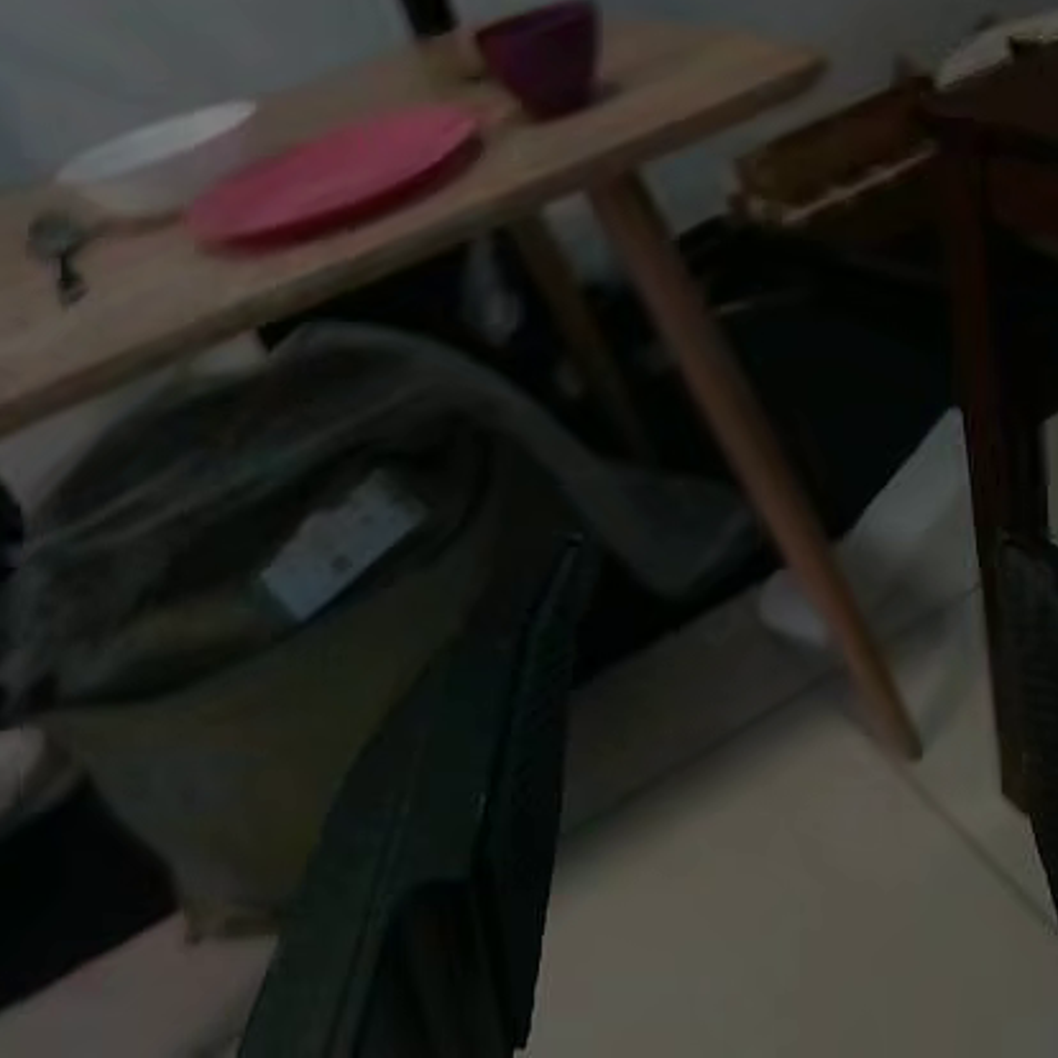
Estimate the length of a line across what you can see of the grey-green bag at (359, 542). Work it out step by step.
True size ≈ 50.4 cm
Edge pixels: (80, 760), (536, 406)
Size in the image = √((536 - 80)² + (760 - 406)²) = 577 px
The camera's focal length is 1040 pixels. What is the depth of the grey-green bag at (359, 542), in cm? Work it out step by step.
Depth = focal length · true size / size in the image = 1040 · 50.4 / 577 = 90.8 cm
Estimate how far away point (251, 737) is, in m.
0.871
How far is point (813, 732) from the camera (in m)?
1.047
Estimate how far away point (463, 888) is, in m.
0.066
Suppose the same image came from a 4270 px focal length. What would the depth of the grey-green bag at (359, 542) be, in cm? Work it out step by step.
Depth = focal length · true size / size in the image = 4270 · 50.4 / 577 = 373.0 cm
